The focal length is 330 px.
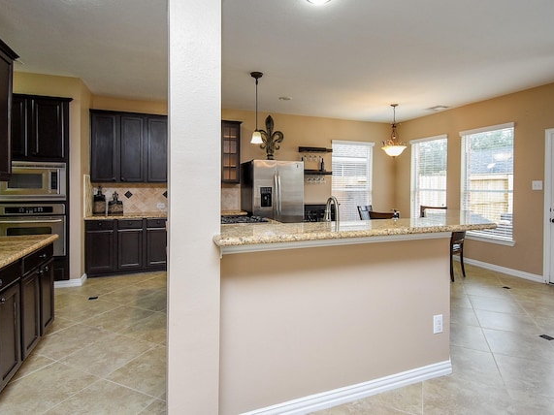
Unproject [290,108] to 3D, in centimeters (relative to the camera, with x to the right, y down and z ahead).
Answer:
(24, -176, 577)

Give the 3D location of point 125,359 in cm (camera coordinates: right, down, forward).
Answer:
(-118, 118, 251)

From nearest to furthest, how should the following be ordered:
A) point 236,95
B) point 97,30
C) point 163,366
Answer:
point 163,366 → point 97,30 → point 236,95

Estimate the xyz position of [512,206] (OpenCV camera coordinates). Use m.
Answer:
(3.56, -0.02, 5.01)

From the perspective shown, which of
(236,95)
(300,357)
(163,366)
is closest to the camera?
(300,357)

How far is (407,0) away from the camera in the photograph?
2512 millimetres

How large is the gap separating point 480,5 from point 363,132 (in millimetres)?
4354

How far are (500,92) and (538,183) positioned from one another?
1442mm

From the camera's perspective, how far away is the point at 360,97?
5.13 metres

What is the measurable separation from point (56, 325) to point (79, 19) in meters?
2.80

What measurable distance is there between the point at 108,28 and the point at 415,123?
227 inches

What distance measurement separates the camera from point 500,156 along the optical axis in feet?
16.9

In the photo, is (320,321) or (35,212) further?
(35,212)

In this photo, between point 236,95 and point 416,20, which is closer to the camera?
point 416,20

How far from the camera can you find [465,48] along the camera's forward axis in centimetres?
338

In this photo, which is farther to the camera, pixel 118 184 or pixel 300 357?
pixel 118 184

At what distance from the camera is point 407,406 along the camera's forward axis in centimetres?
198

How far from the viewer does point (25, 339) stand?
231cm

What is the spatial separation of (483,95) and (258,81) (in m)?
3.47

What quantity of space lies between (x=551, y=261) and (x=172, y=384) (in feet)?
17.0

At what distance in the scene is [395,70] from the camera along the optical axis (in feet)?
13.0

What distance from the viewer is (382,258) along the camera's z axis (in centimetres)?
212

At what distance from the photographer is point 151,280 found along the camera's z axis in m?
4.57
